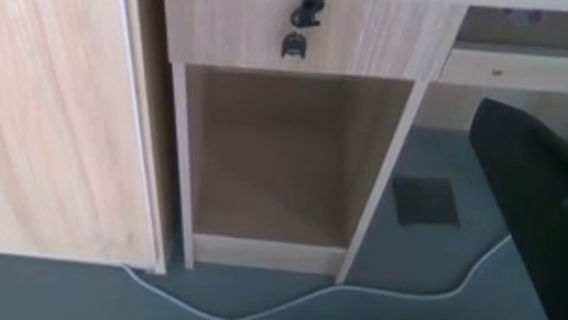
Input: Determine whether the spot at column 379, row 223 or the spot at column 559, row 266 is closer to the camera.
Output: the spot at column 559, row 266
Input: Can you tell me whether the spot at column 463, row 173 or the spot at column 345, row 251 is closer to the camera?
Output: the spot at column 345, row 251
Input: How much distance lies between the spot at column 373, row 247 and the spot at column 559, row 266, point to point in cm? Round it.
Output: 115 centimeters
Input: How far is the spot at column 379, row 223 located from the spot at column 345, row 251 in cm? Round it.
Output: 20 centimeters
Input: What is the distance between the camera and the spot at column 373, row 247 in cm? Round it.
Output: 124 centimeters
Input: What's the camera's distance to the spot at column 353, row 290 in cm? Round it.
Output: 119 centimeters
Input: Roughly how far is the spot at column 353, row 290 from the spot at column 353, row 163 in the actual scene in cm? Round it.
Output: 26 centimeters
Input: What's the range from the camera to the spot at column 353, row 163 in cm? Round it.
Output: 109 centimeters
